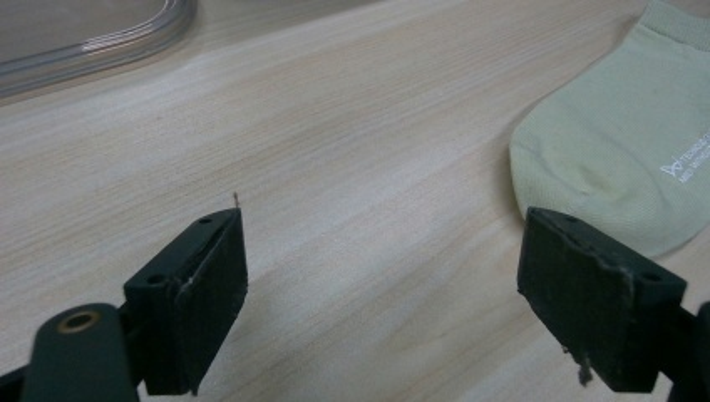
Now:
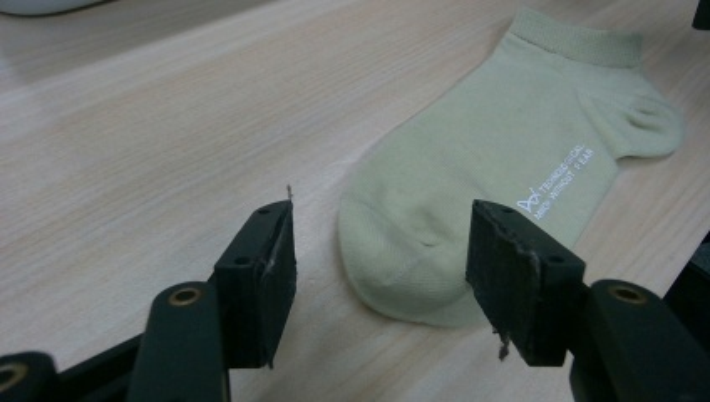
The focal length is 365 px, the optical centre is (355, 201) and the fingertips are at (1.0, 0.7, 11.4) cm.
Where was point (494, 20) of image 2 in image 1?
[619, 15]
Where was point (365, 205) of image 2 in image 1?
[531, 152]
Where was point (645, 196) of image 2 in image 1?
out of view
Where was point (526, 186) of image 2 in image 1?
[668, 155]
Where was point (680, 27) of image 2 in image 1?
out of view
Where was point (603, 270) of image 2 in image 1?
out of view
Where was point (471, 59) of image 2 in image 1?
[601, 46]
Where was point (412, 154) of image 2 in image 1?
[561, 120]
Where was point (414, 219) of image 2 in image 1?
[570, 171]
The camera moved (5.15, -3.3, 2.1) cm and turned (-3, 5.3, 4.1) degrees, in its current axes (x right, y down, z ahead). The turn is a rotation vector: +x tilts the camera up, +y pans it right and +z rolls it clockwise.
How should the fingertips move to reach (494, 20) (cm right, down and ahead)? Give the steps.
In image 1: (619, 15)
Lens distortion: small
Without the rotation = (619, 15) rotated by (3, -5.3, -4.1) degrees = (563, -15)
Shift in x = 563 - 494 = 69 px
Pixels from centre = 563 - 355 = 208 px
Depth = (focal length × move right - pixels from centre × move ahead) / shift = (365 × 5.15 - 208 × 2.1) / 69 = (1879.75 - 436.8) / 69 = 1442.95 / 69 = 20.9 cm
Right of the camera = (x - centre x) × depth / focal length = (494 - 355) × 20.9 / 365 = 8.0 cm
Down from the camera = (y - centre y) × depth / focal length = (20 - 201) × 20.9 / 365 = -10.4 cm
From the fingertips = (right, down, depth) - fingertips = (8.0, -10.4, 20.9) - (1.0, 0.7, 11.4) = (7.0, -11.1, 9.5) cm
Between the fingers? no
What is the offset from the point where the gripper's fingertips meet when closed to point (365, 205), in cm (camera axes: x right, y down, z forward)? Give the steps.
In image 1: (531, 152)
Lens distortion: small
Without the rotation = (531, 152) rotated by (3, -5.3, -4.1) degrees = (488, 124)
Shift in x = 488 - 365 = 123 px
Pixels from centre = 488 - 355 = 133 px
Depth = (focal length × move right - pixels from centre × move ahead) / shift = (365 × 5.15 - 133 × 2.1) / 123 = (1879.75 - 279.3) / 123 = 1600.45 / 123 = 13.0 cm
Right of the camera = (x - centre x) × depth / focal length = (365 - 355) × 13.0 / 365 = 0.4 cm
Down from the camera = (y - centre y) × depth / focal length = (205 - 201) × 13.0 / 365 = 0.1 cm
From the fingertips = (right, down, depth) - fingertips = (0.4, 0.1, 13.0) - (1.0, 0.7, 11.4) = (-0.6, -0.6, 1.6) cm
Between the fingers? no
